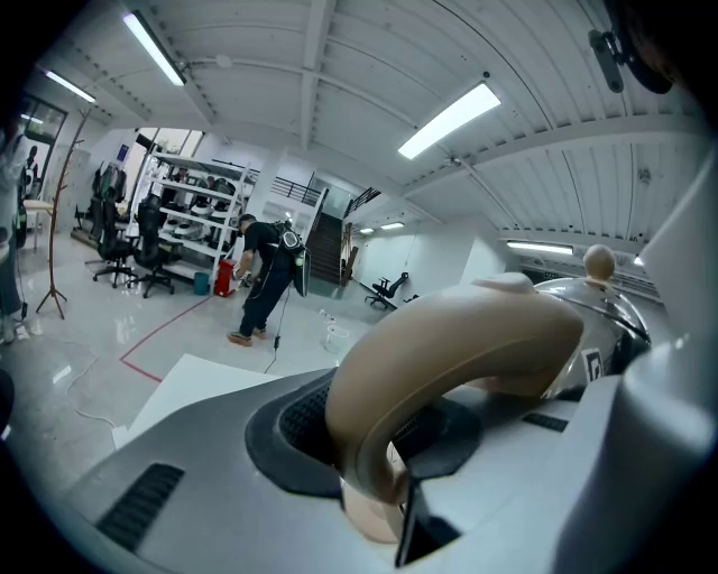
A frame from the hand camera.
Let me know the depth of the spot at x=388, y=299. approx. 470.4 centimeters
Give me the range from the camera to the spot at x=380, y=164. approx. 259.3 centimeters
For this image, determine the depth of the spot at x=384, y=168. approx. 270.2 centimeters
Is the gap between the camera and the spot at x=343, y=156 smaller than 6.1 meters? yes
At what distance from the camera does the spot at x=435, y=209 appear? approx. 339.4 centimeters
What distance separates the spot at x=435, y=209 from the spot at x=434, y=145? approx. 185.1 centimeters
